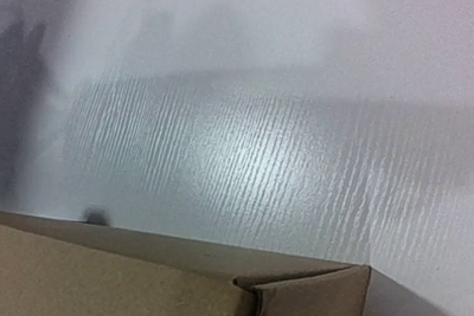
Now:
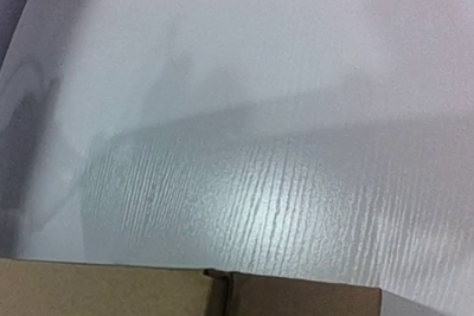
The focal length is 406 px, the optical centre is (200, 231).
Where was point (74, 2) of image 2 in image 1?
out of view
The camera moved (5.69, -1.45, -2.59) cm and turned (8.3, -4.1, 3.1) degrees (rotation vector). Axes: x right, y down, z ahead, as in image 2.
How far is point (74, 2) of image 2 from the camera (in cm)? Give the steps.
Same point in image 1: out of view, so can't triangulate
Estimated depth ~ 51.1 cm
